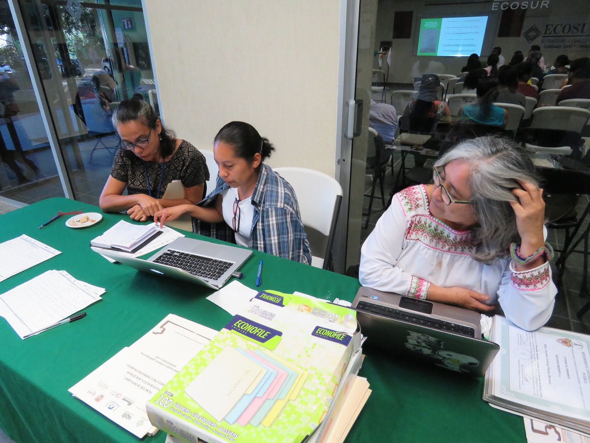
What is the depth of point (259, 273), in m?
1.245
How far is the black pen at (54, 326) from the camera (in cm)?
108.1
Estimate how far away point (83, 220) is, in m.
1.706
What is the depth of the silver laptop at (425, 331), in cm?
81.2
